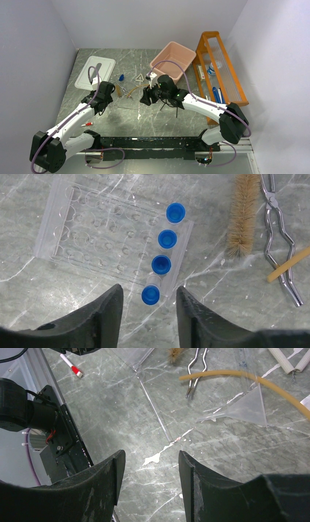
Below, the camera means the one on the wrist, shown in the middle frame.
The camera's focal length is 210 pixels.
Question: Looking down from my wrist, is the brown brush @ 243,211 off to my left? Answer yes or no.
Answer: No

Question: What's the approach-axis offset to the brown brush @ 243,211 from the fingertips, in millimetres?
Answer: 94 millimetres

